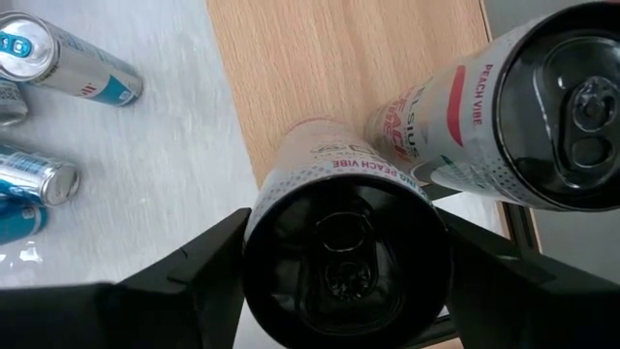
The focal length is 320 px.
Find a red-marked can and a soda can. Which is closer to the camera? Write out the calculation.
Red-marked can: at (347, 261), depth ~ 8.8 cm
Soda can: at (48, 58), depth ~ 23.8 cm
Depths: 8.8 < 23.8
Answer: red-marked can
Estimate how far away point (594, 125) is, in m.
0.090
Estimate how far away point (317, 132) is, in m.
0.157
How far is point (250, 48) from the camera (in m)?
0.224
